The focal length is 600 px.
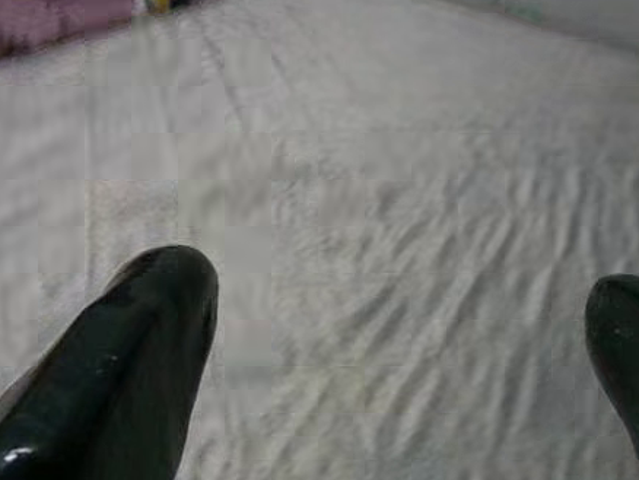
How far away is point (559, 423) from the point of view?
18.36 inches

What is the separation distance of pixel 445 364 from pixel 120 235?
34.2 cm

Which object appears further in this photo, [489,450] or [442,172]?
[442,172]

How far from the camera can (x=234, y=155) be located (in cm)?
74.0

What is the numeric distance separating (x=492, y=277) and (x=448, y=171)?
198mm

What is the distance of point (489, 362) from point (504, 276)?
12.2 centimetres

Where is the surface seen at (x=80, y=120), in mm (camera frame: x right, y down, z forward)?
(-301, -152, 777)

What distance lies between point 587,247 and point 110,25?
0.830 metres

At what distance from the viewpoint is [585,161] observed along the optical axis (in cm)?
80.5

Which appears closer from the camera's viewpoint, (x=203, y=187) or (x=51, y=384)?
(x=51, y=384)

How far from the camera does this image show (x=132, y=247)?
595 mm

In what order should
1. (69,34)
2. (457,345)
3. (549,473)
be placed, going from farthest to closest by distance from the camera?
(69,34) → (457,345) → (549,473)

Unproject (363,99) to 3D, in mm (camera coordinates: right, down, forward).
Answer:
(67, -210, 887)

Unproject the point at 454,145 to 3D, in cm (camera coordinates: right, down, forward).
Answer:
(18.6, -13.1, 80.4)

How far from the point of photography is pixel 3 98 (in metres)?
0.807

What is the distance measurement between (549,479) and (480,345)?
13.3 cm

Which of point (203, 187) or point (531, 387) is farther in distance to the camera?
point (203, 187)

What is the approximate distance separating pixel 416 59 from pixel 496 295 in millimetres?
580

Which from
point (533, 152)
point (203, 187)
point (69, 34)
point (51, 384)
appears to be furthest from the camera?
point (69, 34)

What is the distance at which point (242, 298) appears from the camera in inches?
21.71

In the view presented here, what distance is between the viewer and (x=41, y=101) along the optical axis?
807mm

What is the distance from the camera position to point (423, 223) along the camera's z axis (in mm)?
660

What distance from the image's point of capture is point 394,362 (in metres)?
0.505
